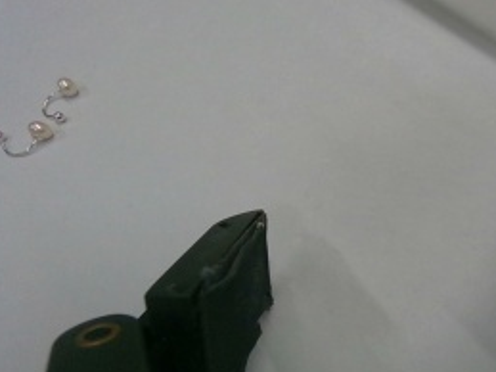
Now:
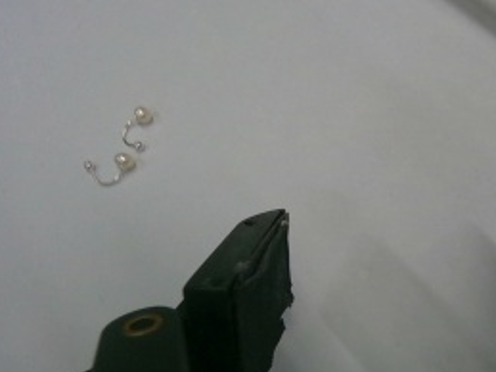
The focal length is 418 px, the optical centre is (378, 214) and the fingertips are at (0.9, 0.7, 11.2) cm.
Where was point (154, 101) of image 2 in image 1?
[81, 74]
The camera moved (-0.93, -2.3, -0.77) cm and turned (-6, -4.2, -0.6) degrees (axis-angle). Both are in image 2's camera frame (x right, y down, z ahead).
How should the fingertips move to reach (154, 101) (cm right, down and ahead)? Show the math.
Same point in image 1: (81, 74)
Lens distortion: small
Without the rotation = (81, 74) rotated by (6, 4.2, 0.6) degrees = (116, 29)
Parallax in y = 29 - 101 = -72 px
Pixels from centre = 29 - 214 = -185 px
Depth = (focal length * move down - pixels from centre * move ahead) / parallax = (418 * (-2.3) - (-185) * (-0.77)) / (-72) = (-961.4 - 142.45) / (-72) = -1103.85 / (-72) = 15.3 cm
Right of the camera = (x - centre x) * depth / focal length = (154 - 378) * 15.3 / 418 = -8.2 cm
Down from the camera = (y - centre y) * depth / focal length = (101 - 214) * 15.3 / 418 = -4.1 cm
From the fingertips = (right, down, depth) - fingertips = (-8.2, -4.1, 15.3) - (0.9, 0.7, 11.2) = (-9.1, -4.8, 4.1) cm
Is that point where the fingertips would close? no
